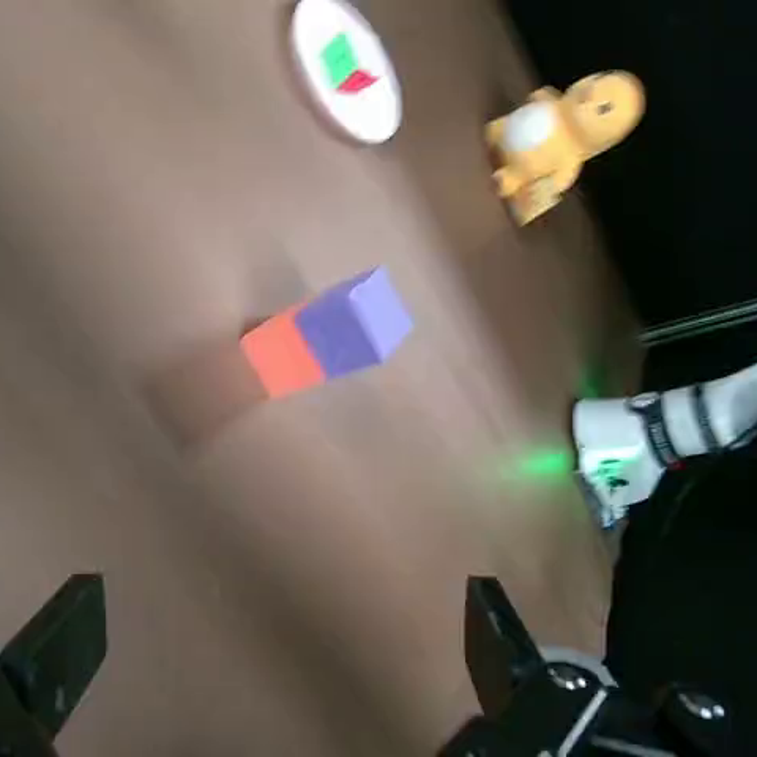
Question: In this image, is the purple block at pixel (357,322) narrower than 15 centimetres? Reply YES or NO.
Answer: YES

Question: What's the distance to the orange block at pixel (276,347) from the camera position? Roughly is fine.
Answer: About 51 centimetres

